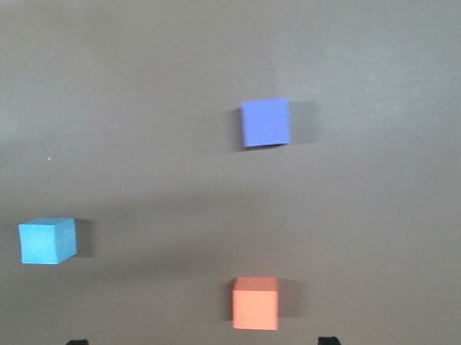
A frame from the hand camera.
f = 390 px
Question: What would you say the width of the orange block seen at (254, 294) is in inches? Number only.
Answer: 2.6

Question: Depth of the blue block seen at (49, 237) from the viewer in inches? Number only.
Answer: 22.7

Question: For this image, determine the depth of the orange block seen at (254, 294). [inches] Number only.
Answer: 22.1

